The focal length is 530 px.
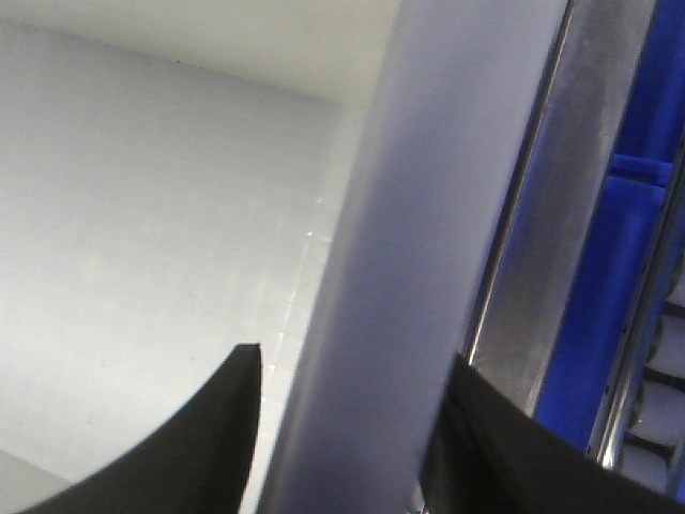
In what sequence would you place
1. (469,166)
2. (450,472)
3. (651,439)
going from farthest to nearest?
(651,439) > (450,472) > (469,166)

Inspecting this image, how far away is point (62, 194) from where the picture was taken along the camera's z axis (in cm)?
31.5

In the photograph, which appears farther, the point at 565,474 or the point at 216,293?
the point at 216,293

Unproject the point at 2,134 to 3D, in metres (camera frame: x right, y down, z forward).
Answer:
(-0.208, -0.065, 0.325)

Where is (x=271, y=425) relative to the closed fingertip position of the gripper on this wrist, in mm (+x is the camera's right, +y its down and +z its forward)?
(-37, 65, 154)

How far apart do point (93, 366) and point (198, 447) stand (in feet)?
0.861

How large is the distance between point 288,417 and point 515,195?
196 mm

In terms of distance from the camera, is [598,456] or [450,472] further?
[598,456]

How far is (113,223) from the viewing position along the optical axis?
307mm

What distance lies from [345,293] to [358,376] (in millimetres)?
12

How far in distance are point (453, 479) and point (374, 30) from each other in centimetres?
10.8

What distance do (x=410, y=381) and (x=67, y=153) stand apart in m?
0.304

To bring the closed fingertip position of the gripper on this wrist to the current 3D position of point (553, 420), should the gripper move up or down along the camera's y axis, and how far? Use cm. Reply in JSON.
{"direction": "down", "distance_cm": 5.4}

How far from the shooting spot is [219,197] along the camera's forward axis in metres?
0.291

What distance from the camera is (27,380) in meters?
0.317

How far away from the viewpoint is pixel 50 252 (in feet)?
1.034

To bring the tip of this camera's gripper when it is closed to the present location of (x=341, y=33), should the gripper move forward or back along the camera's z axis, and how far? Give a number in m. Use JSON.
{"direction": "forward", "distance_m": 0.031}

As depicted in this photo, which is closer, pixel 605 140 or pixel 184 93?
pixel 605 140

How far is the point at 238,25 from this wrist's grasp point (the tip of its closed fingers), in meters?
0.121

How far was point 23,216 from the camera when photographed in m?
0.320

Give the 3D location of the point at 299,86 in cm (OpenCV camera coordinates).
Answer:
(-2.2, -7.6, 26.0)

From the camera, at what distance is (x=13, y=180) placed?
323 mm

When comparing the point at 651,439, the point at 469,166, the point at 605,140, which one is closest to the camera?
the point at 469,166

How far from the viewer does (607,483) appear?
0.071 m

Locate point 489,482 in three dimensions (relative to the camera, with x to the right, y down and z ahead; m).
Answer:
(0.024, 0.040, 0.087)

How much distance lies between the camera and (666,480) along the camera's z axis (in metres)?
0.274
